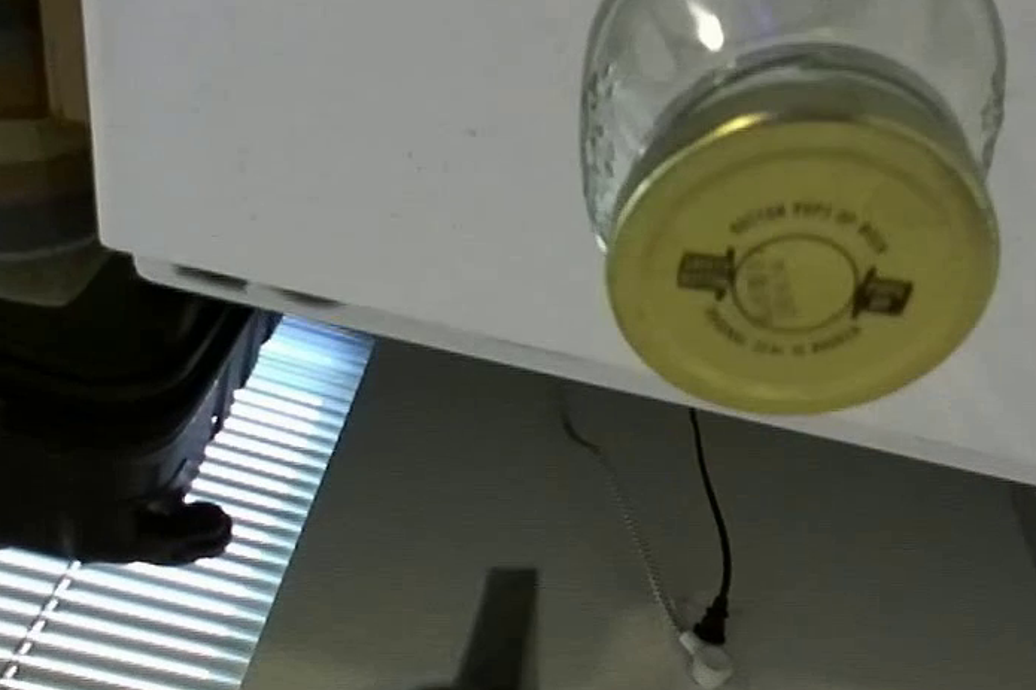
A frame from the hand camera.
Question: Jaw opening for the yellowish-gold cap (centimeters)? Reply in plain English.
Answer: I'd estimate 6.4 cm.

Question: Can you tell how far the bottle is from the camera (centimeters)? Reply in plain English.
Answer: Roughly 17.2 cm.

Question: Can you tell how far the yellowish-gold cap is from the camera (centimeters)? Reply in plain English.
Answer: Roughly 17.8 cm.

